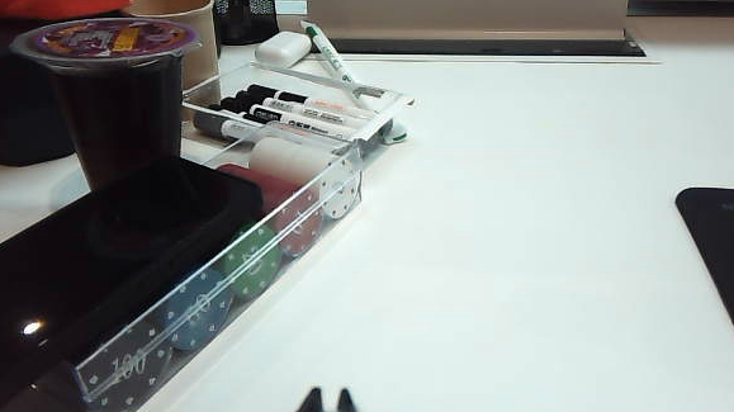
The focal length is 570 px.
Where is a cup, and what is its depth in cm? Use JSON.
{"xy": [114, 66], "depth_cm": 28.5}
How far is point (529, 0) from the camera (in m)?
0.641
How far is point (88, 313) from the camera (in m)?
0.217
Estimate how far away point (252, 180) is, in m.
0.323
